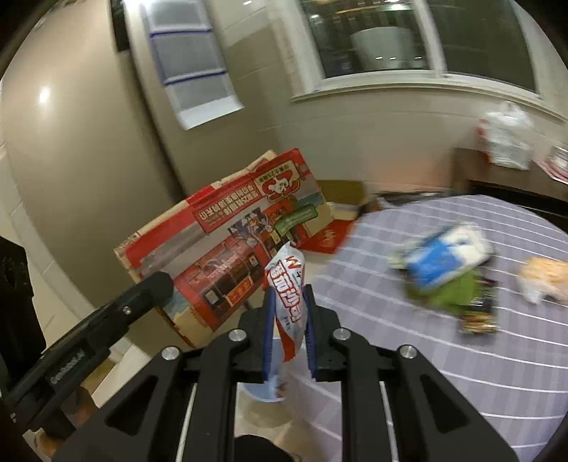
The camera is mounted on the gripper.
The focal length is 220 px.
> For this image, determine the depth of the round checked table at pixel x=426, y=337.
roughly 182 mm
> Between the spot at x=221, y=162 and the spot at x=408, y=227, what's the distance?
roughly 657 mm
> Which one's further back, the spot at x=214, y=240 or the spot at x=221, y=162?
the spot at x=221, y=162
